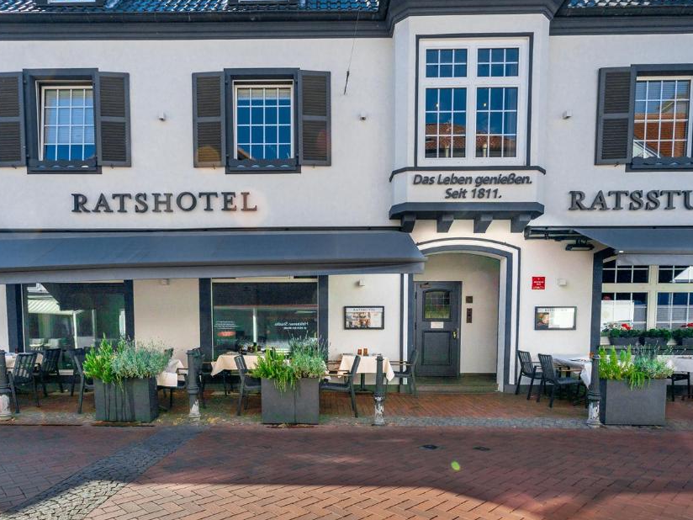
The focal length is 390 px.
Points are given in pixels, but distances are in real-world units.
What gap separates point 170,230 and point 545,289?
25.2 ft

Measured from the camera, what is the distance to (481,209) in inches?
290

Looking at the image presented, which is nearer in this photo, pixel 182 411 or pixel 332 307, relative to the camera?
pixel 182 411

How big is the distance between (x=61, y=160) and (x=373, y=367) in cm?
742

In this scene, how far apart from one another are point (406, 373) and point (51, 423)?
595 centimetres

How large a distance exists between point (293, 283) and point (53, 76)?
243 inches

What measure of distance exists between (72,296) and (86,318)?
53 centimetres

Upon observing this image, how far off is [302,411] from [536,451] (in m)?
3.24

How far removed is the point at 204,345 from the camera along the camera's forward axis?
805 cm

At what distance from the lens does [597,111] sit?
7.81 m

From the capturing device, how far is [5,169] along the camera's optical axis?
25.2 feet

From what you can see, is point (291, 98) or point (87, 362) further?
point (291, 98)

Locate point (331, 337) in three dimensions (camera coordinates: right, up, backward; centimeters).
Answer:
(-32, -163, -814)

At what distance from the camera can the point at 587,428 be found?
599 centimetres

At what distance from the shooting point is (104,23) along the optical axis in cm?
760

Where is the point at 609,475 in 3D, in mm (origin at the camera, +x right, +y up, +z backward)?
(2928, -2417, -4418)

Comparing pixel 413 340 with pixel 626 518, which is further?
pixel 413 340

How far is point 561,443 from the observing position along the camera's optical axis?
5.40 m

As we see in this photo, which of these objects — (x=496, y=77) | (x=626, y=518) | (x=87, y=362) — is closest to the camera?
(x=626, y=518)

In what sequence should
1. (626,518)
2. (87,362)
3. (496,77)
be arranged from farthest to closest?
(496,77)
(87,362)
(626,518)

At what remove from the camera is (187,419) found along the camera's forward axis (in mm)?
6173

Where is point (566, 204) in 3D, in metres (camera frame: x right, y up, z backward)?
(4.31, 1.08, -7.88)

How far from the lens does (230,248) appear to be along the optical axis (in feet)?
22.3
